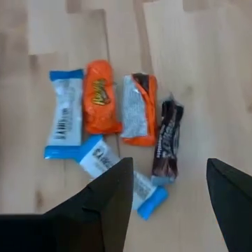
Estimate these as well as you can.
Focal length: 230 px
1. I want to touch the blue-and-white bar at (143,189). How should I move, in my own frame (mm)?
17 left, then 66 down, then 77 forward
2. Please report the distance between the lens and the dark brown bar at (168,140). [mm] Leave out the unit.
208
